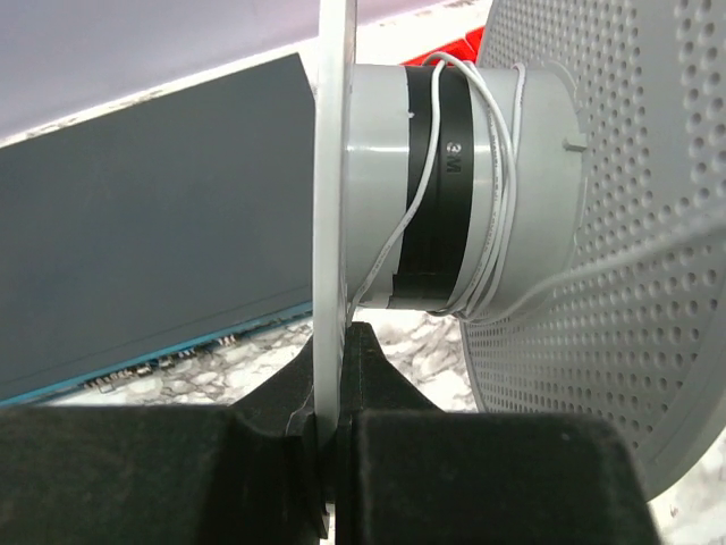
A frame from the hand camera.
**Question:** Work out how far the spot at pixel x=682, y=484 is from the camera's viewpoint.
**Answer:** 382 mm.

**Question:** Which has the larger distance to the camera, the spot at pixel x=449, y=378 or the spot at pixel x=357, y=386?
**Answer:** The spot at pixel x=449, y=378.

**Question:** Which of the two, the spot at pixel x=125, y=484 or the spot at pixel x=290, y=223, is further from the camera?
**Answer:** The spot at pixel x=290, y=223.

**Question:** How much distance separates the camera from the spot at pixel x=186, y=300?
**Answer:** 423 mm.

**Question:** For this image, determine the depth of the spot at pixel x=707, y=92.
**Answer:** 79 mm.

